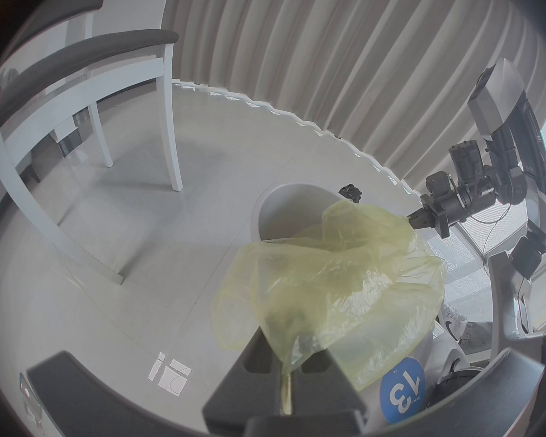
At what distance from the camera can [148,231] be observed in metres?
0.394

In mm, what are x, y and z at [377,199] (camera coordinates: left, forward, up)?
(-616, 841, 120)

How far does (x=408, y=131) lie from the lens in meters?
0.866

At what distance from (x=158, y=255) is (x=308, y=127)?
50.80 inches

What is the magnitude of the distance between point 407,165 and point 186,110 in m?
1.689

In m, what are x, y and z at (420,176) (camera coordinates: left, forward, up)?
(-1.227, 1.021, 0.371)

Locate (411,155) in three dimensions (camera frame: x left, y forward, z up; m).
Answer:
(-1.085, 0.969, 0.517)

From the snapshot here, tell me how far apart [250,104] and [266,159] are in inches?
32.42

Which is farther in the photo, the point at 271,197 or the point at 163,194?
the point at 163,194

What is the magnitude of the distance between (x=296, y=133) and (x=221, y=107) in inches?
22.68

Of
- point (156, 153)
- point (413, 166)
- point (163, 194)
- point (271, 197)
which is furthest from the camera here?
point (413, 166)

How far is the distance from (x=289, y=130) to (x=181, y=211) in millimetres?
899

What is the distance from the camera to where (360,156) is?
45.50 inches

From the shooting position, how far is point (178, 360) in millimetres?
242

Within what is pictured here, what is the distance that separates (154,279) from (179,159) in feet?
1.572

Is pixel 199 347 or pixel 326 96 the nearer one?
pixel 199 347

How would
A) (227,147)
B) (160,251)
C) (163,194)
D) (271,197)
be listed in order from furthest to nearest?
(227,147)
(163,194)
(160,251)
(271,197)

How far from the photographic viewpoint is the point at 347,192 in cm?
49.6

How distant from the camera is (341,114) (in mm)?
1052

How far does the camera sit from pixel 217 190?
0.547m

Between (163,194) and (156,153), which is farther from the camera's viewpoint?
(156,153)

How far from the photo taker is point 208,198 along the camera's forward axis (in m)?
0.518

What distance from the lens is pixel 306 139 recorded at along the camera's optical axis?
3.317ft
